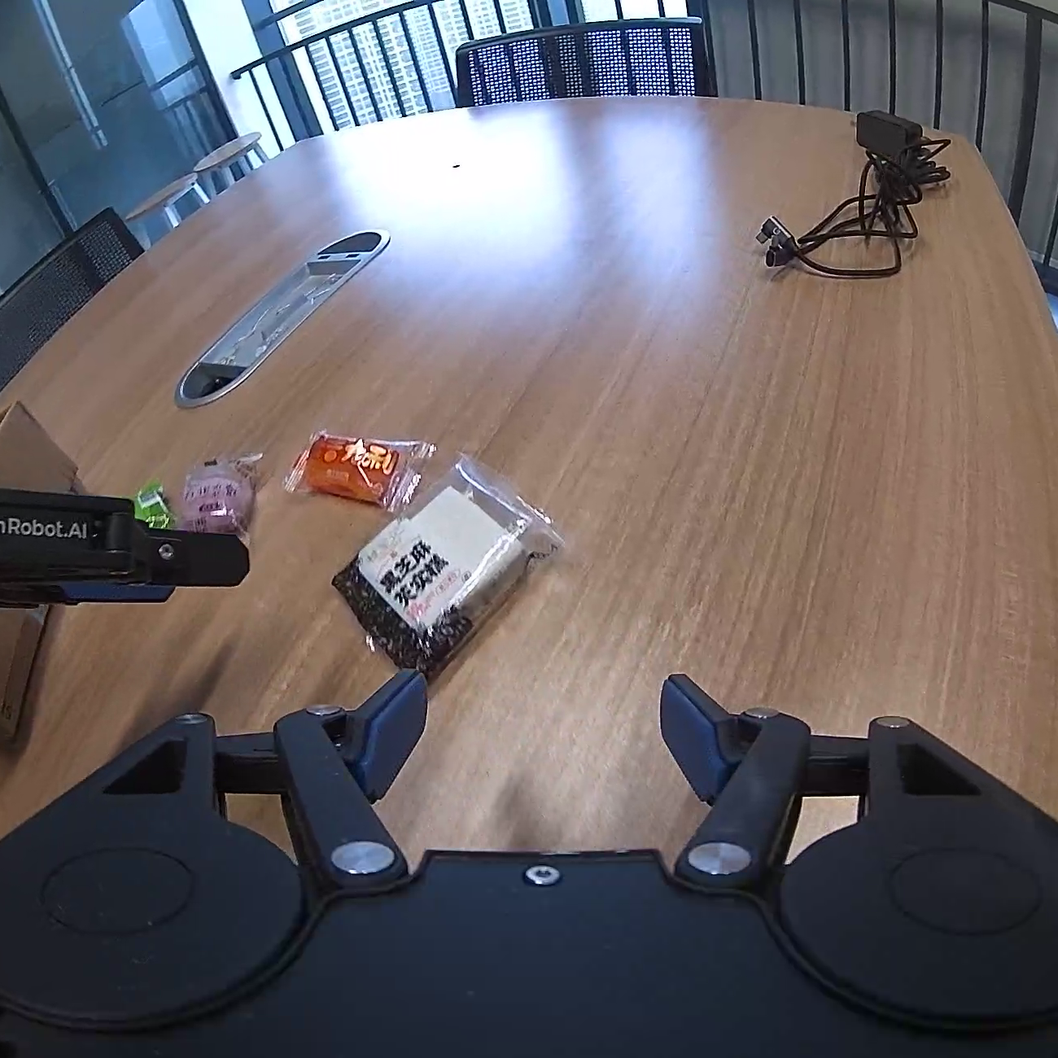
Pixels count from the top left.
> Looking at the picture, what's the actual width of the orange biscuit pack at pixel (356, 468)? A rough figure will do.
Best guess: 3 cm.
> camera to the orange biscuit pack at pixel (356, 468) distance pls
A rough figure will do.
Its depth is about 29 cm.
